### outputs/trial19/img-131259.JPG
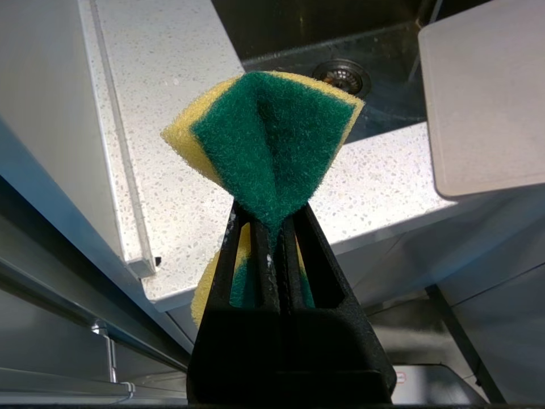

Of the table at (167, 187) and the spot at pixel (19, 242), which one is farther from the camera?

the table at (167, 187)

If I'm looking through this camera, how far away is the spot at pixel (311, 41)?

78.7 centimeters

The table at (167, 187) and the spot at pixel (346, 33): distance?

61.8 centimeters

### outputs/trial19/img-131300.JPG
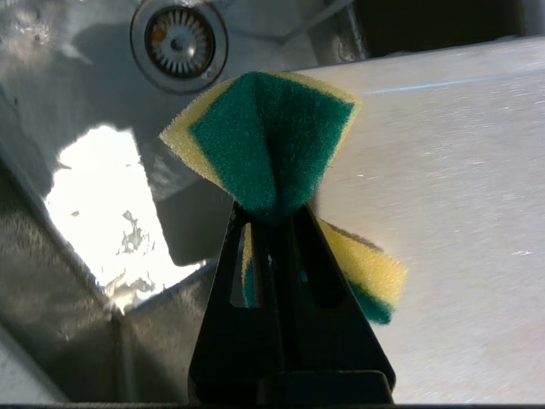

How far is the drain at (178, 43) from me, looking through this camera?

44.3 centimeters

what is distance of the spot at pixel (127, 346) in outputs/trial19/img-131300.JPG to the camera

41.1 centimeters

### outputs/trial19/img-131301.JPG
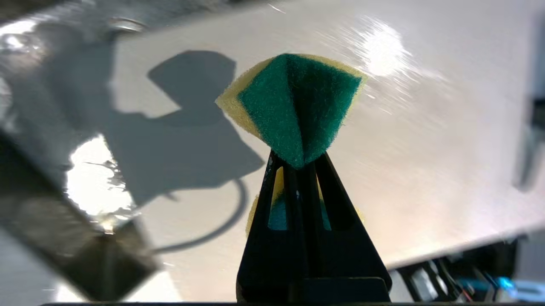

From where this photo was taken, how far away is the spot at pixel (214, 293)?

39.3 centimeters

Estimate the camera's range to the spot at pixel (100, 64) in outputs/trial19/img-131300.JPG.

40.6 centimeters

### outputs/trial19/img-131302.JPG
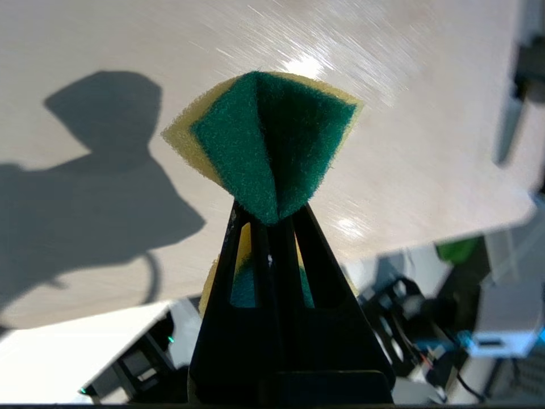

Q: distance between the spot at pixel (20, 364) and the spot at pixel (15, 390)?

2.5 centimeters

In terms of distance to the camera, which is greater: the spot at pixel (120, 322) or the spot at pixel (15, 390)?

the spot at pixel (120, 322)

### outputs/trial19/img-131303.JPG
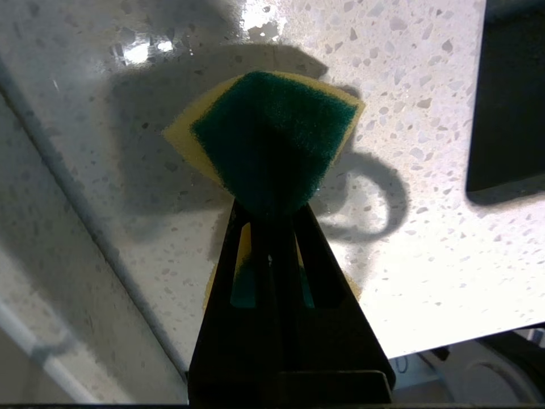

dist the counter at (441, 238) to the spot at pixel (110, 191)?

15.2 centimeters

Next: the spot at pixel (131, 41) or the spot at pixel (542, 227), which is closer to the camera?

the spot at pixel (131, 41)

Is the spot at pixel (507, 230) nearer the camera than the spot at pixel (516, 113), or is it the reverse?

the spot at pixel (516, 113)

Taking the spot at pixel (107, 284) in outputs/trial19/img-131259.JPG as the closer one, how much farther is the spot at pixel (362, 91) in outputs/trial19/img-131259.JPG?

42.0 centimeters

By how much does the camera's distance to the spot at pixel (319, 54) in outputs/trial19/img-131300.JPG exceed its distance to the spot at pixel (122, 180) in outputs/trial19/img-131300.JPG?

10.1 centimeters

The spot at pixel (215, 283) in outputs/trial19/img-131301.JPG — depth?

38.5 centimeters

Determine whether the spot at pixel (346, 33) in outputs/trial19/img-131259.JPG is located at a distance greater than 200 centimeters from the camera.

no

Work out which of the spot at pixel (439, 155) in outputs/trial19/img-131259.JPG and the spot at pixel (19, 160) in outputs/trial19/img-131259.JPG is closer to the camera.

the spot at pixel (19, 160) in outputs/trial19/img-131259.JPG

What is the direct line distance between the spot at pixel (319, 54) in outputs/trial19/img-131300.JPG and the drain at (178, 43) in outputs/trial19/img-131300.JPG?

19.9 centimeters

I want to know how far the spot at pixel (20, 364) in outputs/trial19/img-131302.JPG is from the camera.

32.9 centimeters

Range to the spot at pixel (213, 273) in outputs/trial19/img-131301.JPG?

37.7 centimeters

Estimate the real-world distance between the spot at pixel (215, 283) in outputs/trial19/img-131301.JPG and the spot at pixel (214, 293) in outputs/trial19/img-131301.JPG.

2.0 centimeters

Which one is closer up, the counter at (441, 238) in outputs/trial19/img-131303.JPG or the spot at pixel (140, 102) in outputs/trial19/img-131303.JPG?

the spot at pixel (140, 102) in outputs/trial19/img-131303.JPG

